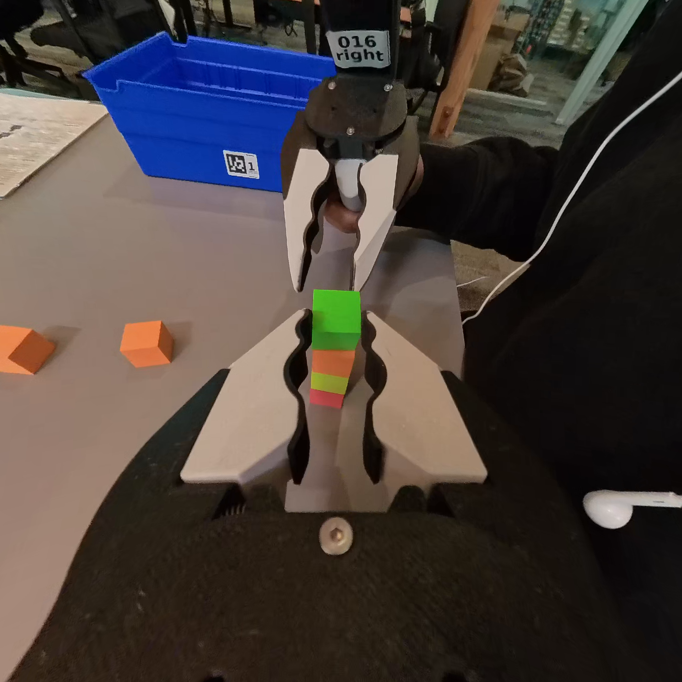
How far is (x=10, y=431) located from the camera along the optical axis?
0.194 metres

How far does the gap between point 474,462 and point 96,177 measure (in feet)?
1.700

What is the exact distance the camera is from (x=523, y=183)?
0.300 meters

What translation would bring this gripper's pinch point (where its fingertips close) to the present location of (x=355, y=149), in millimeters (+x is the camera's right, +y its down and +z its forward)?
(11, -124, 54)

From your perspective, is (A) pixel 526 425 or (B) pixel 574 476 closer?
(B) pixel 574 476

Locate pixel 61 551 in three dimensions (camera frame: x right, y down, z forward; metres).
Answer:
(-0.159, 0.119, 0.162)

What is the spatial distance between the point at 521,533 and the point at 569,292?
18.7 cm

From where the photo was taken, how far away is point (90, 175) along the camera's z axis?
369 mm

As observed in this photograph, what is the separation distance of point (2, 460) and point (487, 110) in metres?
4.070

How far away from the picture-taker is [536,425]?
172 mm

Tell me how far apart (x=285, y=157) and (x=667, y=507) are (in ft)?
0.908

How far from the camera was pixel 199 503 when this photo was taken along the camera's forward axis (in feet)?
0.192

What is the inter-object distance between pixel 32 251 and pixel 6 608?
0.299 m

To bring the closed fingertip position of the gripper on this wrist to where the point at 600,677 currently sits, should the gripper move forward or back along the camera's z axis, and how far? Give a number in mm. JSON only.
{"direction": "back", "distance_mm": 116}

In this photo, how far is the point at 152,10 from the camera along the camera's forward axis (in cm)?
160.3

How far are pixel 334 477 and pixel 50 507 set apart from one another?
0.567ft

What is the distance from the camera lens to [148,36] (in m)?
1.607

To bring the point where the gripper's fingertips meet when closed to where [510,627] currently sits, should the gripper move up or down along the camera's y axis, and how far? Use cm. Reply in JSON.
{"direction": "down", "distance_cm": 5.5}

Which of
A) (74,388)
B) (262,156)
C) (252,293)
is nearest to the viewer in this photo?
(74,388)

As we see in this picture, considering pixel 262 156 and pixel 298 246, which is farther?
pixel 262 156

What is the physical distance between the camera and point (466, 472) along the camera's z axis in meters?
0.065

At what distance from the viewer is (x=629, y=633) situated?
0.384 feet

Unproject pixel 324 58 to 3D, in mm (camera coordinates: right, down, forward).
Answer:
(-24, -415, 421)

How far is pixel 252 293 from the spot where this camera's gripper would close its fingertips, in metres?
0.165

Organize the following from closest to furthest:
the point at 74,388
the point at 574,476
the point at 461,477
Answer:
the point at 461,477
the point at 574,476
the point at 74,388

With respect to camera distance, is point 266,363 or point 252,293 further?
point 252,293

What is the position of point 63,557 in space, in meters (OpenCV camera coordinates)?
(-0.156, 0.122, 0.161)
